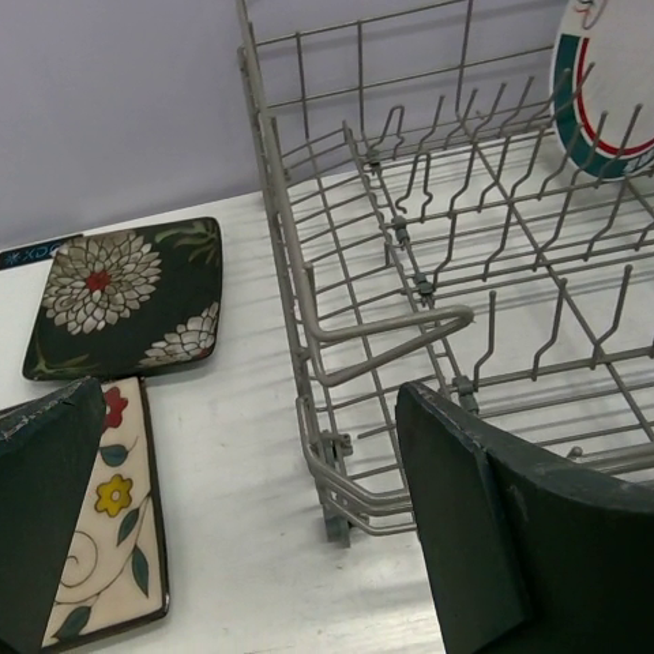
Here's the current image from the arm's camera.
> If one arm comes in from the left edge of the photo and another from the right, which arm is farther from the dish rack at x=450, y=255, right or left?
Left
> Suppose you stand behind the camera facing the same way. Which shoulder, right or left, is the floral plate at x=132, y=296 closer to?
Left
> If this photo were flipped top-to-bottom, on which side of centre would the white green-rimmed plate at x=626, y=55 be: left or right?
Right
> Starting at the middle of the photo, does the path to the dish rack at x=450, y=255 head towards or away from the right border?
Towards
